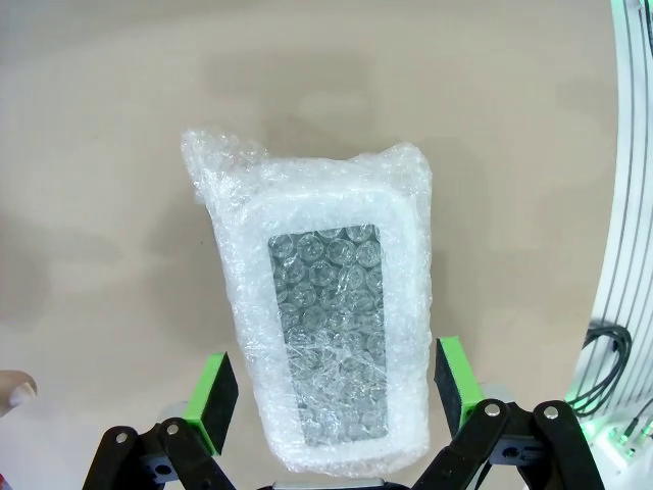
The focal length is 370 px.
Let's figure out how wide the wrap is. Measure in mm.
79

Depth of the wrap from the viewer (mm)?
142

